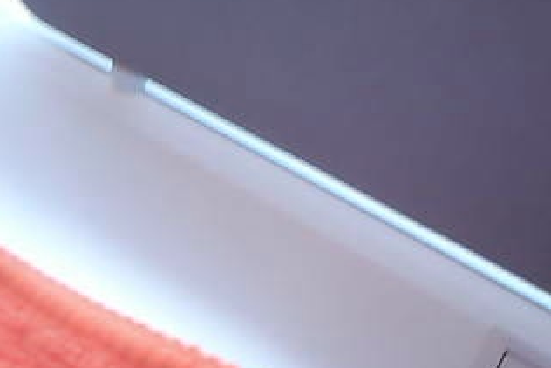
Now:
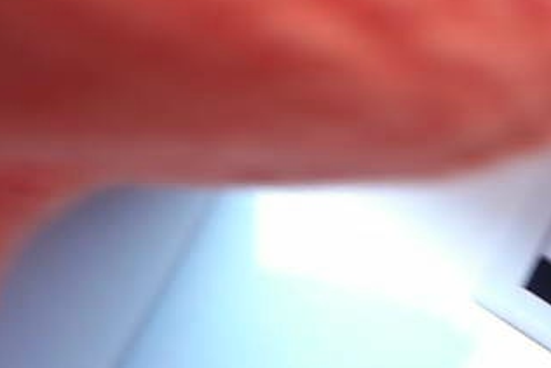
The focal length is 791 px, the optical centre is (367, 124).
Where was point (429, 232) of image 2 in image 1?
out of view
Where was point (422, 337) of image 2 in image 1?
out of view
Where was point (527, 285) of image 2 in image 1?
out of view
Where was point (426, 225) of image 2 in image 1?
out of view
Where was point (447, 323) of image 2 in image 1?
out of view
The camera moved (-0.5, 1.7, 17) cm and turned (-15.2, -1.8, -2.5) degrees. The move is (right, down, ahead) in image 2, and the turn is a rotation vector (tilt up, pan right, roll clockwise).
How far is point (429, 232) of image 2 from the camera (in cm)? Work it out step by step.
In image 1: out of view, so can't triangulate
Depth by eye ≈ 25.9 cm
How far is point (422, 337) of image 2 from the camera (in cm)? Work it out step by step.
In image 1: out of view, so can't triangulate
Depth by eye ≈ 23.8 cm
